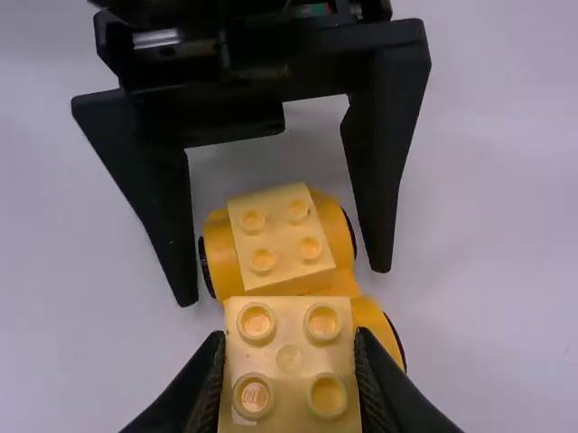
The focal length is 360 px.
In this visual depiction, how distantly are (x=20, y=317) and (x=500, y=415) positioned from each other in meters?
0.20

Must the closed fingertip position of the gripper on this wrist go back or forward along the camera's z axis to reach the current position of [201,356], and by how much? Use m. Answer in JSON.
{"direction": "back", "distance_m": 0.018}

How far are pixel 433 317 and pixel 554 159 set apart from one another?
124mm

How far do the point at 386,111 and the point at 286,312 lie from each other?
75 millimetres

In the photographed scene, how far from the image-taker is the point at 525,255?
6.49 inches

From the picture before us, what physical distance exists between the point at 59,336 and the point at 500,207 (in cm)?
21.4

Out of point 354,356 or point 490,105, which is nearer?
point 354,356

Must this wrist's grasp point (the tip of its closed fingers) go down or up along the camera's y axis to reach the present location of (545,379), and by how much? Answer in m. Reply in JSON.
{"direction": "down", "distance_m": 0.027}

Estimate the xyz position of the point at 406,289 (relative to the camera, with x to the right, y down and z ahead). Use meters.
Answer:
(0.052, 0.030, 0.157)

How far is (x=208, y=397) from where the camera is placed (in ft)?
0.23

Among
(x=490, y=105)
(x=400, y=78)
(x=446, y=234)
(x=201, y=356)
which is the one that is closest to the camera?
(x=201, y=356)

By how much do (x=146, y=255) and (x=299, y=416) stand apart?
0.380 feet

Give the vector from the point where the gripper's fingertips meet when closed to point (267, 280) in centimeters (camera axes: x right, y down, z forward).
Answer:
(-0.8, -1.5, 2.4)

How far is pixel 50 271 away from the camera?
0.16m

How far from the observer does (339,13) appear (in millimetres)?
117

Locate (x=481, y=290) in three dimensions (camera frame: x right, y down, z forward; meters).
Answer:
(0.085, 0.031, 0.156)

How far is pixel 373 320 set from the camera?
0.12 m

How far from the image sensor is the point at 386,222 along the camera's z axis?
13.3 cm

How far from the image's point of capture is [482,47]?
0.25 metres

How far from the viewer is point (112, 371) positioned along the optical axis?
14.0 centimetres

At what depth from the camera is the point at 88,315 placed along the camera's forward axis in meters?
0.15

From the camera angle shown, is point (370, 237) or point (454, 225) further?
point (454, 225)

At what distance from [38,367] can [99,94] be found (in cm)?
11.2

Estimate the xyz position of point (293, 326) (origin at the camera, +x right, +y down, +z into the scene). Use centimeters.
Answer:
(0.1, 2.7, 9.0)

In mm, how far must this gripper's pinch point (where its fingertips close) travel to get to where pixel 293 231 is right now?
45

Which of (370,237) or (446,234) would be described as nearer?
(370,237)

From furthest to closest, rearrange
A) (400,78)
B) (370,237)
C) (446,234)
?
(446,234), (370,237), (400,78)
